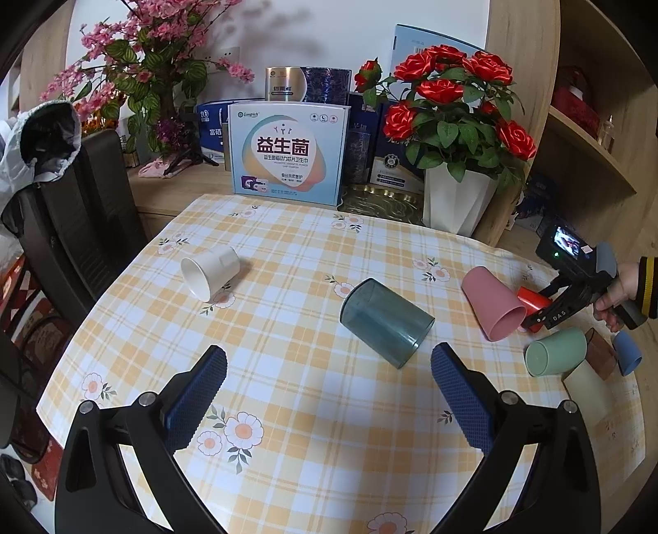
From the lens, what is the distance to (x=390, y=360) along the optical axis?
0.25m

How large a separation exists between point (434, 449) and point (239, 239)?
421mm

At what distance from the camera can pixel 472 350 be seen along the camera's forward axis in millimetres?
295

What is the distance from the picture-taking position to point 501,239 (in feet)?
1.92

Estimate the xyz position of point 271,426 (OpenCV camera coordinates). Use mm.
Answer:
(-54, 151, 211)

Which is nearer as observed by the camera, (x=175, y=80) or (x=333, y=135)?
(x=333, y=135)

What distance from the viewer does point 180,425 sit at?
64 mm

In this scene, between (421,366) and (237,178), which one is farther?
(237,178)

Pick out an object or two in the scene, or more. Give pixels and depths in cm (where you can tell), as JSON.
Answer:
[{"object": "brown cup", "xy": [600, 357]}, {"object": "cream cup", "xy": [588, 390]}, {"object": "teal translucent cup", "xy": [384, 323], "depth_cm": 25.1}, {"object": "green cup", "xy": [554, 351]}, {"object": "blue cup", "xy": [627, 353]}, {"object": "rose pot", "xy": [457, 201], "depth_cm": 43.8}]

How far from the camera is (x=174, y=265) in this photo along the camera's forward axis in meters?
0.36

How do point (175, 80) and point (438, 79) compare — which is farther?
point (175, 80)

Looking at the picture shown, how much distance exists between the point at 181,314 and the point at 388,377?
0.27m

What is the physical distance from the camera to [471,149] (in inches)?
11.21

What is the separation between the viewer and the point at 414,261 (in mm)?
421

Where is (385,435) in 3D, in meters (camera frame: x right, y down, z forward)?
(0.059, 0.164, 0.213)

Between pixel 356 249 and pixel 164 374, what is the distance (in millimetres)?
345

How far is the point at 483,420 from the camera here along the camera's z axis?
0.06 m

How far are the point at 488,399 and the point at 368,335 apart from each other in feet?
0.65
